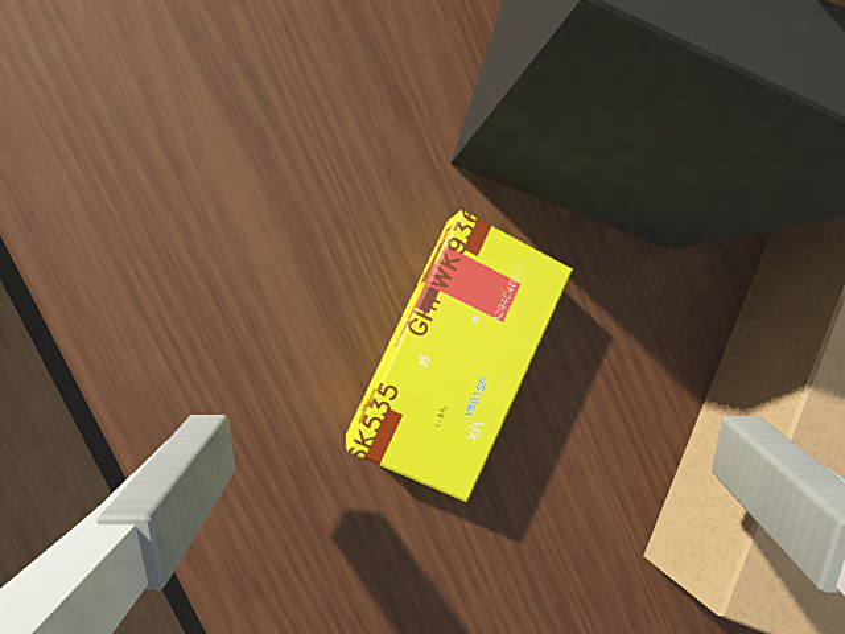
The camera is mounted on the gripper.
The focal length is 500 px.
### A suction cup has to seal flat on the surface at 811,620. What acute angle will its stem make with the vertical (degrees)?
0

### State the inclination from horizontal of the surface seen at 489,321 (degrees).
0

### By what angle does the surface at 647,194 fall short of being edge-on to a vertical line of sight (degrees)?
0

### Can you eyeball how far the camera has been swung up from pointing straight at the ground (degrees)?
10

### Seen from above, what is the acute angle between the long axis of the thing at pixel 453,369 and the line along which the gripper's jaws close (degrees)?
64

